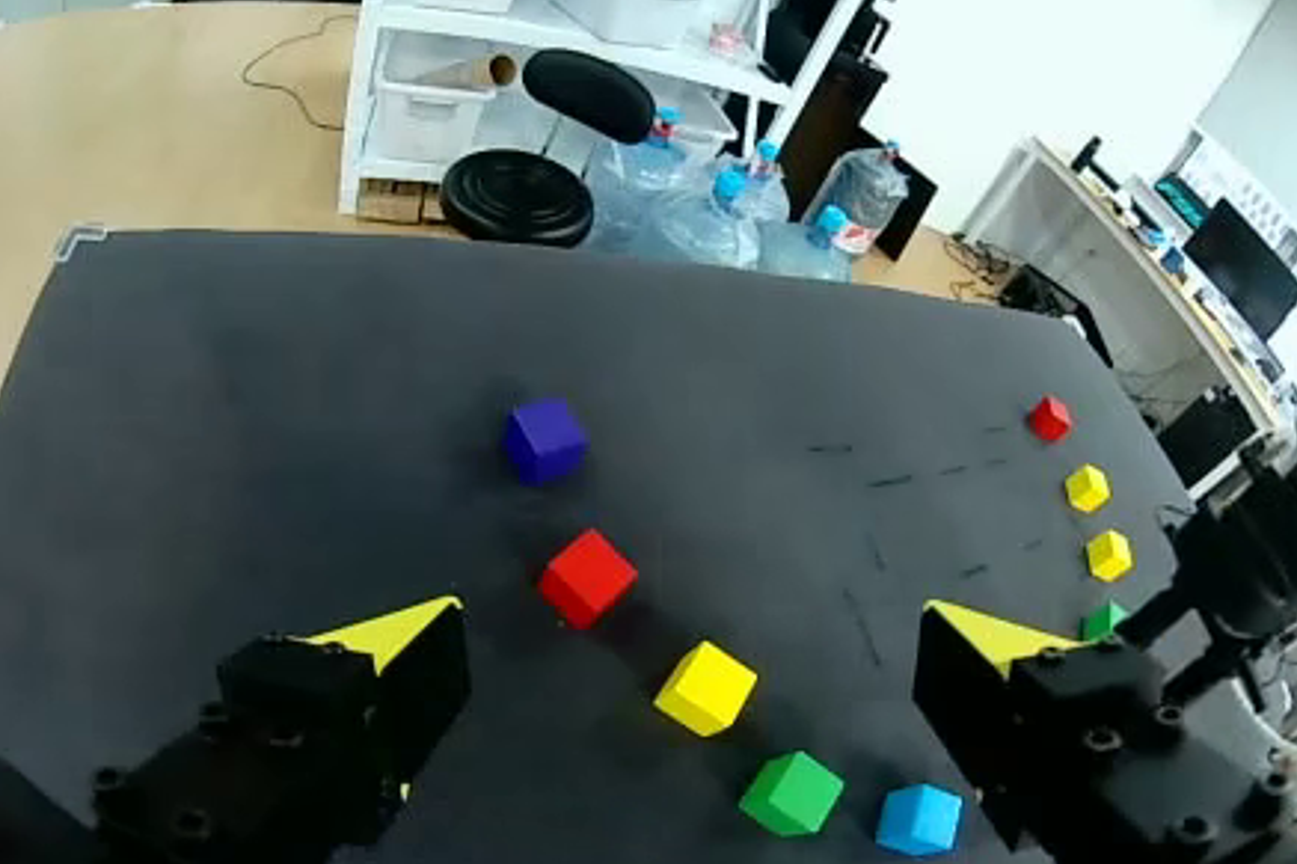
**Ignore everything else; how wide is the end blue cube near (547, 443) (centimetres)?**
Close to 3.9 centimeters.

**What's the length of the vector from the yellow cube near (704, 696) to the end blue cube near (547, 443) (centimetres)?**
Best guess: 14.1 centimeters.

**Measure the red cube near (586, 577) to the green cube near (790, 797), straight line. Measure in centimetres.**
Around 13.4 centimeters.

